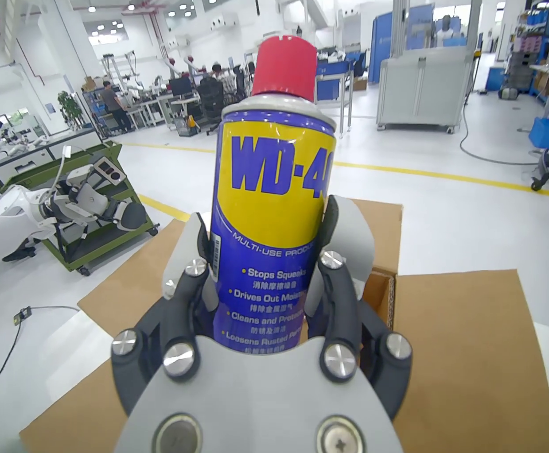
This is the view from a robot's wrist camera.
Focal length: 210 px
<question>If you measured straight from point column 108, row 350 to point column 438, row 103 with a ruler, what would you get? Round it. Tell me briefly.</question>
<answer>Roughly 380 centimeters in a straight line.</answer>
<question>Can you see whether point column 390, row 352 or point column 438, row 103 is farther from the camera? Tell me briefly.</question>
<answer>I think point column 438, row 103.</answer>
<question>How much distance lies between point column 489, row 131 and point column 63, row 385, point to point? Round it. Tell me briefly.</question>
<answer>Roughly 405 centimeters in a straight line.</answer>
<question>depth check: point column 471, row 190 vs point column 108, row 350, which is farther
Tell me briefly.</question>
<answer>Farther: point column 471, row 190</answer>
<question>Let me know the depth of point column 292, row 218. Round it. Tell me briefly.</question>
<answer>It's roughly 9 centimeters from the lens.</answer>
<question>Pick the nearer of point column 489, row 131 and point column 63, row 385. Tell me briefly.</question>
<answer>It looks like point column 63, row 385 is nearer.</answer>
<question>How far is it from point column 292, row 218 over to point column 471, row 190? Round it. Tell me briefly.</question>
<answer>Best guess: 228 centimeters.</answer>
